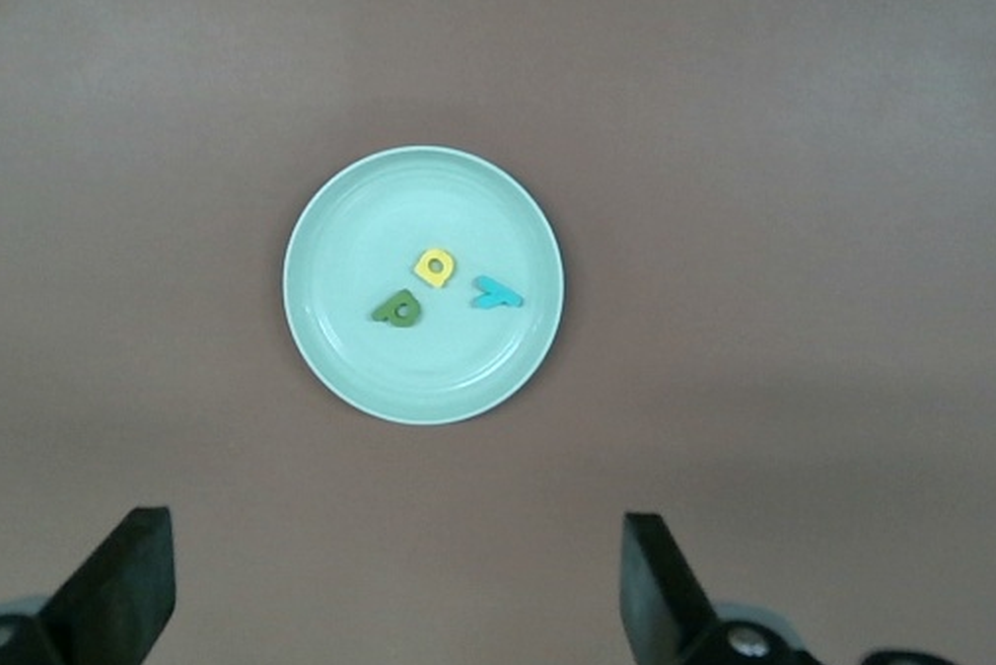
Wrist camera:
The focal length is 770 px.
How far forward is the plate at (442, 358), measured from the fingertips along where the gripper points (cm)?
39.5 centimeters
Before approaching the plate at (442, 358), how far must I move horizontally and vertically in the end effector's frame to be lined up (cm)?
0.6 centimeters to the right, 6.5 centimeters down
